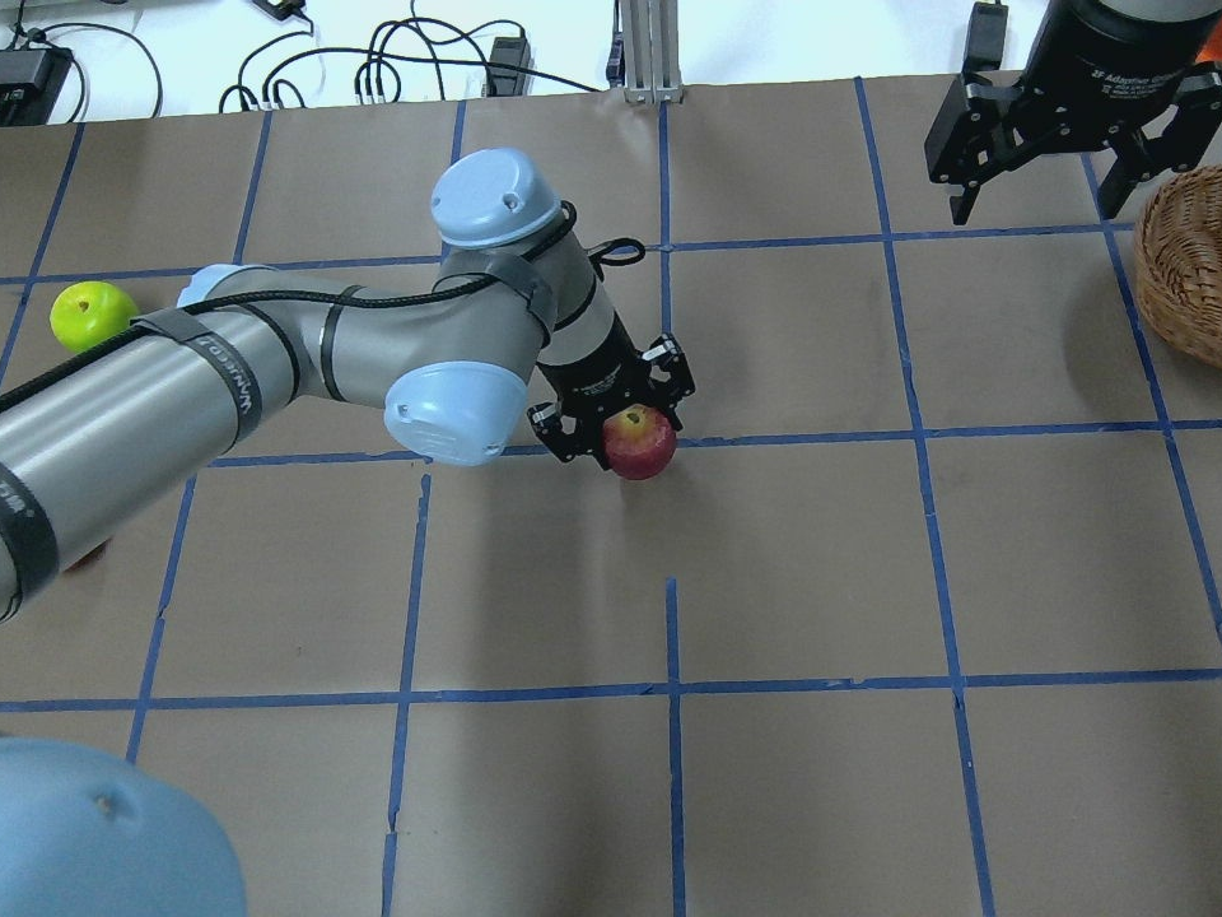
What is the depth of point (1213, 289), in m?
0.90
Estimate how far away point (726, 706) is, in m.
0.78
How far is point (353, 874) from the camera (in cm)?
74.0
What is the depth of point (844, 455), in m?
0.87
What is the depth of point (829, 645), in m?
0.79
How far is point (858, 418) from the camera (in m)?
0.89
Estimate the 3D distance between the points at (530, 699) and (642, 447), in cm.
24.4
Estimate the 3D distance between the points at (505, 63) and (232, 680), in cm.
84.9
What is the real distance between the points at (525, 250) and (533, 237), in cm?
1.1
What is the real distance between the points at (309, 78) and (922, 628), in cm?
107.3
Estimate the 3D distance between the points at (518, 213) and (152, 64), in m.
1.05
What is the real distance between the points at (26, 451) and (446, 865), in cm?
51.0
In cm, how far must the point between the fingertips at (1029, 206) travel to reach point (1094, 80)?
14.3
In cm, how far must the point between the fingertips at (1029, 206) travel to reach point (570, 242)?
29.5
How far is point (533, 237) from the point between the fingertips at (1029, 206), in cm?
31.5
